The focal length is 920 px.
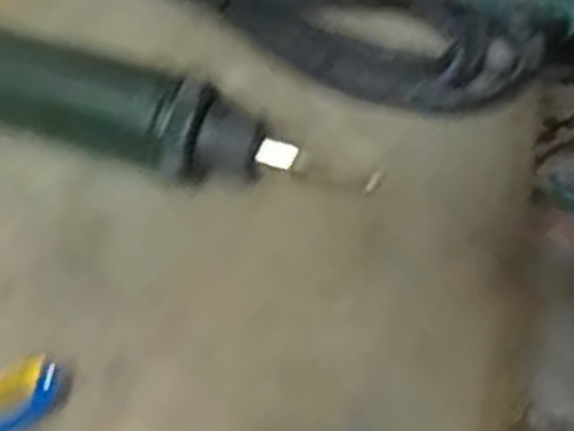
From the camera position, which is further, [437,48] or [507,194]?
[437,48]

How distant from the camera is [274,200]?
0.350 meters

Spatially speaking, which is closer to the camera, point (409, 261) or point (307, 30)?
point (409, 261)

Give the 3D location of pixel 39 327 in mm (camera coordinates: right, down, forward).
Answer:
(-88, 40, 320)

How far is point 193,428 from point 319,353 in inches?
2.08

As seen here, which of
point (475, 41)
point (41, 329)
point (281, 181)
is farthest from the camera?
point (475, 41)

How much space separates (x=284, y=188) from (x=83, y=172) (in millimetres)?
78

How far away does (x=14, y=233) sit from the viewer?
341mm

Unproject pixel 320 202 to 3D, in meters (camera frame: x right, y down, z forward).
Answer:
(0.013, -0.005, 0.356)

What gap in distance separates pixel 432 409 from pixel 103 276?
0.125 meters

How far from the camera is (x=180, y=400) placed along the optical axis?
0.308 meters

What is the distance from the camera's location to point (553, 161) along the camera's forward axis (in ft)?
4.737

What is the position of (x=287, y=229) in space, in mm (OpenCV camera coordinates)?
(0, 6, 347)

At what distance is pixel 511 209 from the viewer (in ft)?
1.204

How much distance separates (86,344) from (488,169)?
0.174 metres

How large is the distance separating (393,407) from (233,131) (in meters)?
0.117

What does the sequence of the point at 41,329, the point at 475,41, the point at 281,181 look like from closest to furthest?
1. the point at 41,329
2. the point at 281,181
3. the point at 475,41

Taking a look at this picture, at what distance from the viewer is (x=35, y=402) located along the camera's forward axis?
11.75 inches

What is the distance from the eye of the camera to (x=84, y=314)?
32.2 cm

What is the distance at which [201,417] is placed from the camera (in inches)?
12.03

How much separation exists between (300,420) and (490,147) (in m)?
0.143

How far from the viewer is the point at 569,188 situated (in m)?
1.418
